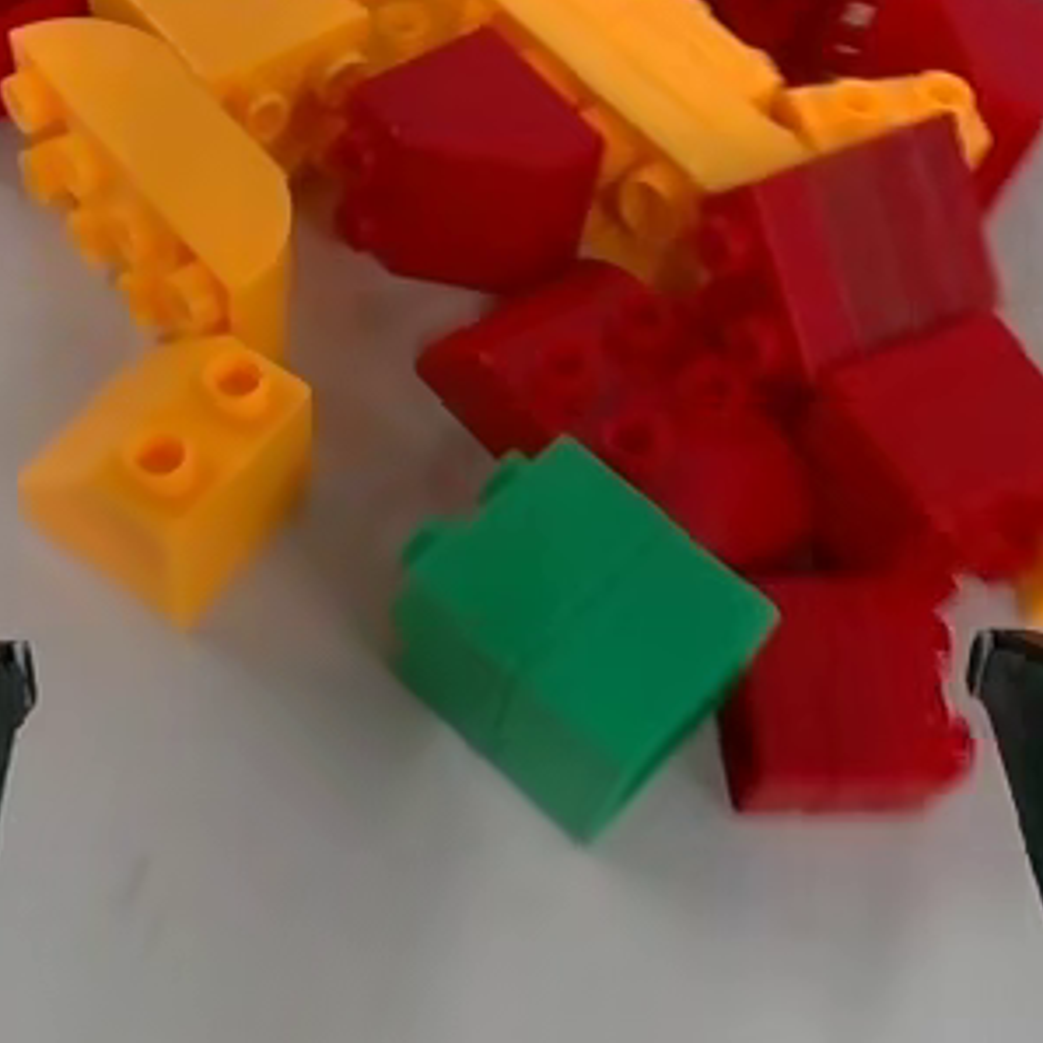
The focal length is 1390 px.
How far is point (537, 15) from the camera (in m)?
0.221
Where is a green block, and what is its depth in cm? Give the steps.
Location: (649, 659)
Endpoints: (525, 793), (729, 572)
Size in the image = sqrt((729 - 525)^2 + (793 - 572)^2) = 301 px
Actual size ≈ 4.1 cm
Distance from the camera = focal length * actual size / size in the image = 1390 * 4.1 / 301 = 18.9 cm
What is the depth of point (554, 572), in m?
0.177
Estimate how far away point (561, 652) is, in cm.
17.2
